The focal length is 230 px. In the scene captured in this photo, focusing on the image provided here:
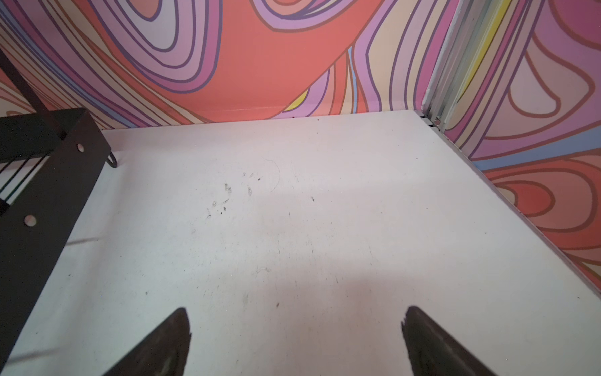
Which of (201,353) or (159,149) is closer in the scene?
(201,353)

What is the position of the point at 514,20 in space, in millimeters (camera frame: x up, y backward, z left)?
(199, -299, -271)

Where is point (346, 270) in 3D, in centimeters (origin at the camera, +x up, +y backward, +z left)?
(-6.6, -19.4, -3.9)

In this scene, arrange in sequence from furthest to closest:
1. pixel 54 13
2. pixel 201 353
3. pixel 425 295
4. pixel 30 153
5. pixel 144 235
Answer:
pixel 54 13 → pixel 30 153 → pixel 144 235 → pixel 425 295 → pixel 201 353

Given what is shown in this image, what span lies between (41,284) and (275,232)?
178mm

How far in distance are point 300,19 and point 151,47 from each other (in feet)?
0.739

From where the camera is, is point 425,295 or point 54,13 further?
point 54,13

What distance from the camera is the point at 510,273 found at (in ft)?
0.633

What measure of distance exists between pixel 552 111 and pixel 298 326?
34.6 centimetres

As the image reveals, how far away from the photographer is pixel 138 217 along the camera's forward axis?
23.1 cm

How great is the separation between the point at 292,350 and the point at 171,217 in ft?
0.563

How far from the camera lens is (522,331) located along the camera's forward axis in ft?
0.535

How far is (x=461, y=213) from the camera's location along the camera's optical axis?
238 mm

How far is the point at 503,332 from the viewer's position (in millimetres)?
162

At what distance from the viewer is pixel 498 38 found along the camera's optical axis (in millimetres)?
322

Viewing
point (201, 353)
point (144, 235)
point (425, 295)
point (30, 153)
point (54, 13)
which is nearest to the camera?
point (201, 353)

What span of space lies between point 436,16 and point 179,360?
0.474 meters

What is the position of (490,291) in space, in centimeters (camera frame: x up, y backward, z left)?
(-7.7, -18.3, -15.0)

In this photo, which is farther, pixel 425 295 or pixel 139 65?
pixel 139 65

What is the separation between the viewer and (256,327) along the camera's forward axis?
0.530ft

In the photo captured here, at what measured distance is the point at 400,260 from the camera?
200mm

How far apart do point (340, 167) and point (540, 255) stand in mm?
200

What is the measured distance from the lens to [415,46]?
37.2cm
